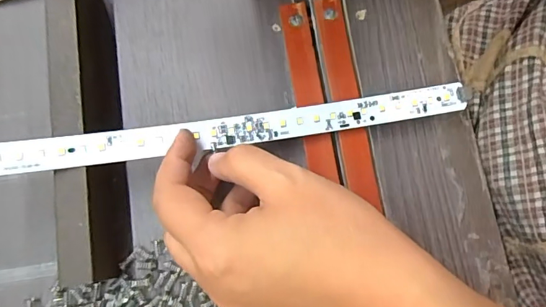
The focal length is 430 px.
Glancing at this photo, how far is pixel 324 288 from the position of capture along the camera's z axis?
0.597ft

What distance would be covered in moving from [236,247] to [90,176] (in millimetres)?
105

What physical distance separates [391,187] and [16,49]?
259mm

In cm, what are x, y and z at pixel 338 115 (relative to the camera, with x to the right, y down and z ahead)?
(4.0, -2.3, 25.4)

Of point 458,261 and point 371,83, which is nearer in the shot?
point 458,261

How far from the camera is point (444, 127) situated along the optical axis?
26.2cm

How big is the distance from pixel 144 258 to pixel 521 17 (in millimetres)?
358

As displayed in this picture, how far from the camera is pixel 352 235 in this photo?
0.181 meters

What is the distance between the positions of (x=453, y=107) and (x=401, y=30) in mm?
64

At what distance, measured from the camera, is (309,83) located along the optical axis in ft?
0.888

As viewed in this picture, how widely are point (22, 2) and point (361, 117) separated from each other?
9.35 inches

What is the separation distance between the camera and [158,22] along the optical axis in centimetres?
29.2

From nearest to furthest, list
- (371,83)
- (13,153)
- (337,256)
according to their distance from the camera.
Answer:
1. (337,256)
2. (13,153)
3. (371,83)

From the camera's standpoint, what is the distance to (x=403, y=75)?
27.2 cm

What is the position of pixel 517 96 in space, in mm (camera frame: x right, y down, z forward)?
(182, -43, 306)

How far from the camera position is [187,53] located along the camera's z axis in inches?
11.27

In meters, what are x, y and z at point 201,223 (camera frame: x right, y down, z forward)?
(-0.031, 0.031, 0.192)

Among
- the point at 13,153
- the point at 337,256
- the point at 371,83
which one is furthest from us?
the point at 371,83

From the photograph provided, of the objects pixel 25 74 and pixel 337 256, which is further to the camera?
pixel 25 74

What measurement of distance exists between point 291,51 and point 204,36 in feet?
0.193

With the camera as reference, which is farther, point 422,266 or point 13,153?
point 13,153

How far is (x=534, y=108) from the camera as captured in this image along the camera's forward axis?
28.7 cm

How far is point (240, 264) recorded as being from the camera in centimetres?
18.1
